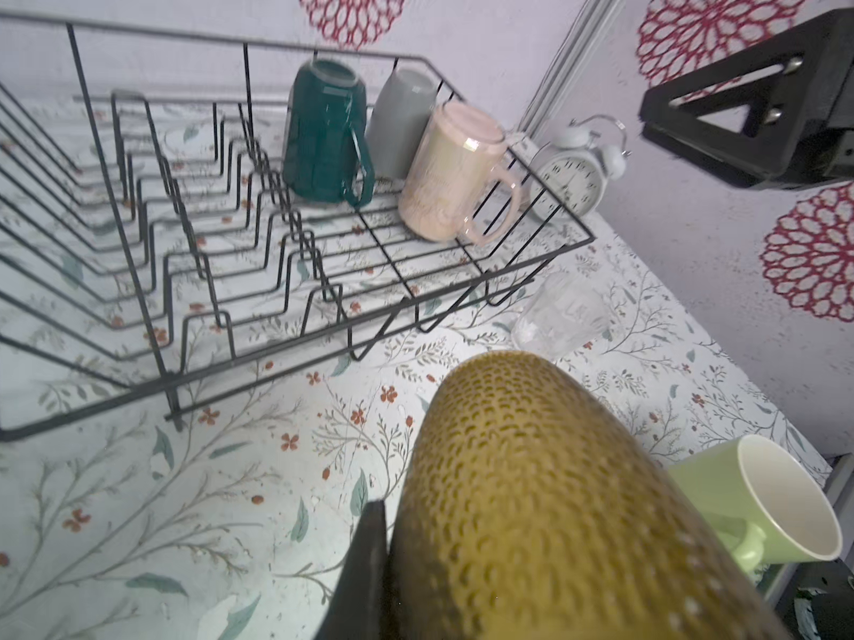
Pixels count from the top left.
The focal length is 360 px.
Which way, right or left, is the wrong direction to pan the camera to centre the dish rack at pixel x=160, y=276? right
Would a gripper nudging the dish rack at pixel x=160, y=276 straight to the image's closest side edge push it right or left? left
